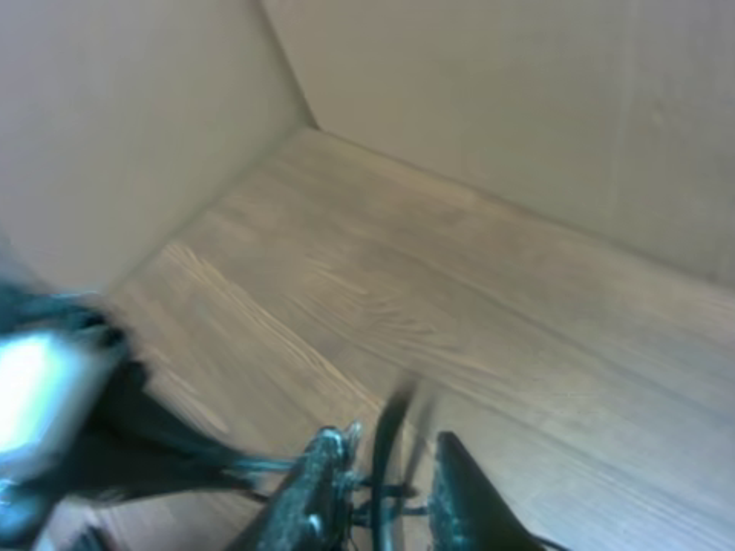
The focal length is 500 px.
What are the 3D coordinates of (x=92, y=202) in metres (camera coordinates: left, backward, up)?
(0.495, -0.925, 0.132)

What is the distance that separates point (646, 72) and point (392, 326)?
0.446 m

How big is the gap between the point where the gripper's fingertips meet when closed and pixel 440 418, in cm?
55.2

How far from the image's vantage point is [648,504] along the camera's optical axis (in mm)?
487

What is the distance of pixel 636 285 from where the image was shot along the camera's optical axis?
2.072 feet

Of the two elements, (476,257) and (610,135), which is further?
(476,257)

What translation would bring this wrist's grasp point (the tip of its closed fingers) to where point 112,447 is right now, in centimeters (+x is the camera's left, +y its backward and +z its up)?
(11.1, -11.7, -3.7)

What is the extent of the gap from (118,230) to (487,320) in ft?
2.366

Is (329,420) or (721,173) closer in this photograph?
(721,173)

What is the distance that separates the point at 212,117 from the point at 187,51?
0.418 feet

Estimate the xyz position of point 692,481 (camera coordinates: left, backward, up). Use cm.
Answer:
(-33.3, -48.5, -21.1)

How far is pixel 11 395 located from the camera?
0.168 m

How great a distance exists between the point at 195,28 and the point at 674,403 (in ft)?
3.149

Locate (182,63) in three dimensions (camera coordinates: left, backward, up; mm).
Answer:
(336, -927, 389)

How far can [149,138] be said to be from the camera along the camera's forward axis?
3.101 feet

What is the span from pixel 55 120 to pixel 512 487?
0.879m

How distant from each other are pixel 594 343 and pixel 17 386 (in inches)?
23.45

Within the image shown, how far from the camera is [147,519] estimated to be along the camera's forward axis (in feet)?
2.233

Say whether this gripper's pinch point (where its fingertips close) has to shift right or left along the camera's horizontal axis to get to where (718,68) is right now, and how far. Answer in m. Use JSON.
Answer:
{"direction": "right", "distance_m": 0.312}

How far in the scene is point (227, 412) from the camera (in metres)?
0.740

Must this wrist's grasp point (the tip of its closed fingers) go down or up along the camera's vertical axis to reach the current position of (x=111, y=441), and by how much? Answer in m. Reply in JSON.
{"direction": "down", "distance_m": 0.035}

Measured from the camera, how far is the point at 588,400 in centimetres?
56.9

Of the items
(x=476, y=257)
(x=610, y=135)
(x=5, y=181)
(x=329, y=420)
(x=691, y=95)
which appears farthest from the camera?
(x=5, y=181)

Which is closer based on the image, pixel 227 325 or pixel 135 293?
pixel 227 325

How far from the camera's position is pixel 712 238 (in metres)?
0.558

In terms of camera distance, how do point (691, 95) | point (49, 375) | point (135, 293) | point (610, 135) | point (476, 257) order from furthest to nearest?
point (135, 293) > point (476, 257) > point (610, 135) > point (691, 95) > point (49, 375)

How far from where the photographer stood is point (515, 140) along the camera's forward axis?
687 millimetres
